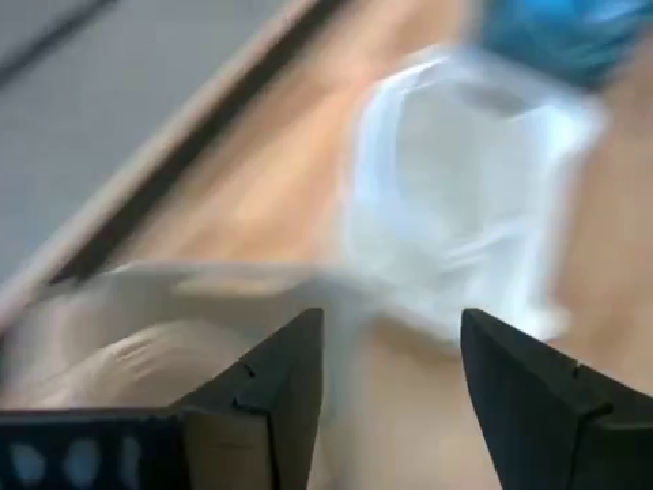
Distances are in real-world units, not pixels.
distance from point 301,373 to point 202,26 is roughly 177.9 cm
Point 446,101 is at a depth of 31.9 cm.
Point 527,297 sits 31.3 cm from the camera.
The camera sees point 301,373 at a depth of 7.8 cm.
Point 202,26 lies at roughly 160.4 cm from the camera.
